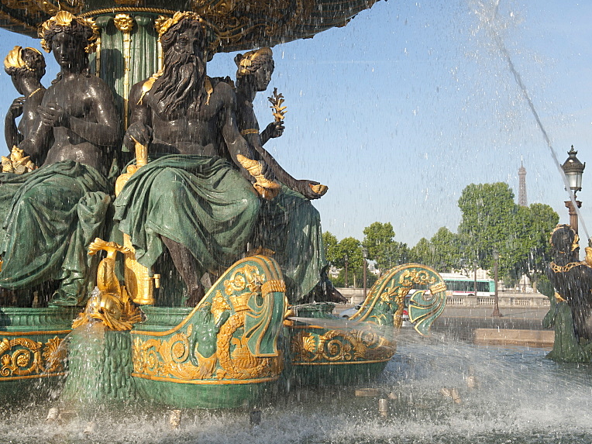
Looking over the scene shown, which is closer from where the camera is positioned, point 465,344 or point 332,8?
point 332,8

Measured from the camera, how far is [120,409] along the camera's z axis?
17.4 ft

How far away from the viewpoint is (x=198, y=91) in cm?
612

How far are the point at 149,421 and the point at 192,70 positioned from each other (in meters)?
2.83

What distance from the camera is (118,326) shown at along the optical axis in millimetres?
5359

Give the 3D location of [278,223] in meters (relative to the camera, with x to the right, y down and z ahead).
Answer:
(-0.16, 0.01, 6.42)

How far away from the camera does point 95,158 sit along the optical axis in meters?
6.42

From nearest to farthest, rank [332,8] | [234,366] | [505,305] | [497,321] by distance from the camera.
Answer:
[234,366]
[332,8]
[497,321]
[505,305]

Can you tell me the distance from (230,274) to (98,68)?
3053mm

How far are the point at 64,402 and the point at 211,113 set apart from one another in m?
2.65

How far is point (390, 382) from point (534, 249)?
1788 inches

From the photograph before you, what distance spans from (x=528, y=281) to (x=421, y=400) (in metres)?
65.9

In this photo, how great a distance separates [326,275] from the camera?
6974mm

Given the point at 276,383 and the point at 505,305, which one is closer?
the point at 276,383

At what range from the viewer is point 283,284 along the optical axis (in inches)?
198

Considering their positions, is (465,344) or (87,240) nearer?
(87,240)

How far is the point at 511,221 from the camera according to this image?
46508 mm

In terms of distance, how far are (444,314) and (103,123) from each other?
23.1 m

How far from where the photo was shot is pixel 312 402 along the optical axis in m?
5.81

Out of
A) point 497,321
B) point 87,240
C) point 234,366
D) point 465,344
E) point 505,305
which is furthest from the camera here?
point 505,305

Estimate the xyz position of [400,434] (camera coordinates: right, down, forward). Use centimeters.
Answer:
(69, 141, 480)

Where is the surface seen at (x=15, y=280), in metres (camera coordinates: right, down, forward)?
(-2.20, 0.46, 5.65)

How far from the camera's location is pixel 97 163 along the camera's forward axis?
6416 mm
